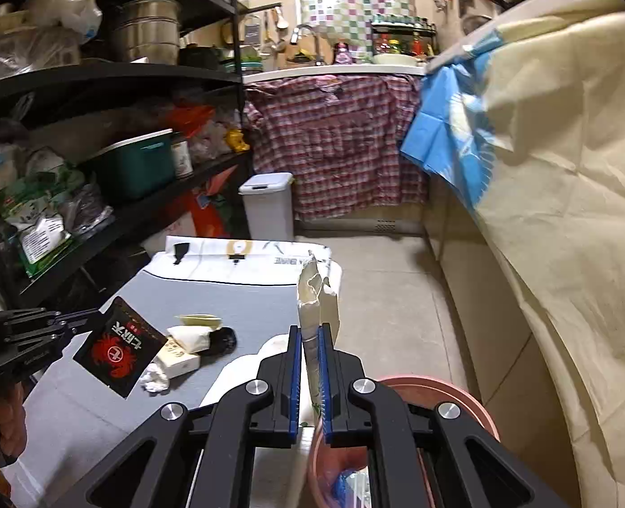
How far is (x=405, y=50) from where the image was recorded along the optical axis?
1.22 m

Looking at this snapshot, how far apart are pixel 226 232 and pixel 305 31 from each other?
123.5cm

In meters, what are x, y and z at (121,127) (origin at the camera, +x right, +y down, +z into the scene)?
(-0.700, -0.480, 0.761)

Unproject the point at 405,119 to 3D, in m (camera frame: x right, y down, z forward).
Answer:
(0.381, -0.551, 0.987)

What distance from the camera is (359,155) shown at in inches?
45.33

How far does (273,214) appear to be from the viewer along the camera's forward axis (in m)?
1.13

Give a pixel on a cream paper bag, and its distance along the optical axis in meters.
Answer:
[311,305], 0.114 meters

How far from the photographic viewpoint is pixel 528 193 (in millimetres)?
281

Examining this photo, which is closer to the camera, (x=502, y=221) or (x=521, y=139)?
(x=521, y=139)

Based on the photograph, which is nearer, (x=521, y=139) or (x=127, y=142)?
(x=521, y=139)

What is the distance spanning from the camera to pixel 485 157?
0.39 meters

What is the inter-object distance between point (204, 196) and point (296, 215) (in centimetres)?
46.2

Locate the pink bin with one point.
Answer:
(465, 404)

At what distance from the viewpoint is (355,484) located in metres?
0.35

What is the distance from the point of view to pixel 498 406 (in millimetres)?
365

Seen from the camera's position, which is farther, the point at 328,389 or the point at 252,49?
the point at 252,49

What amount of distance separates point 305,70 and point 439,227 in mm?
859

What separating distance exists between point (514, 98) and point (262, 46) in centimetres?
171.6

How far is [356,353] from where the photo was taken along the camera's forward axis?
74.2 centimetres
